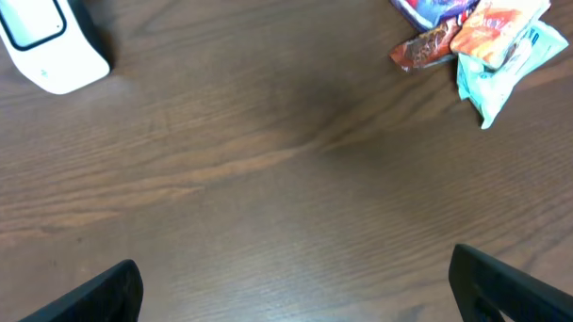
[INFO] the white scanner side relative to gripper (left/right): left
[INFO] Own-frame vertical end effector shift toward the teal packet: up
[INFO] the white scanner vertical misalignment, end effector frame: up 3 inches
